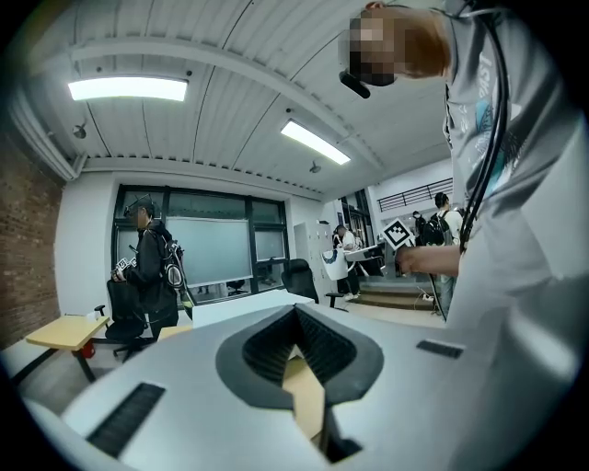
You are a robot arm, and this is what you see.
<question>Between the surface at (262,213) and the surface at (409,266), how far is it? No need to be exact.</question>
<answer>~11 ft.</answer>
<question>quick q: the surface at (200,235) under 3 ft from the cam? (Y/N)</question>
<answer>N.</answer>
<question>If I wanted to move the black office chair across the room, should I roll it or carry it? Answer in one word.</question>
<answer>Roll</answer>
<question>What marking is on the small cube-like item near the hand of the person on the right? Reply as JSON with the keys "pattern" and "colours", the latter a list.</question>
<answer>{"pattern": "square fiducial marker", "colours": ["black", "white"]}</answer>
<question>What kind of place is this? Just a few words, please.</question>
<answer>An indoor office or lab space</answer>
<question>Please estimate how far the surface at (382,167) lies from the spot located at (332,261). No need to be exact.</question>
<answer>~11 ft.</answer>
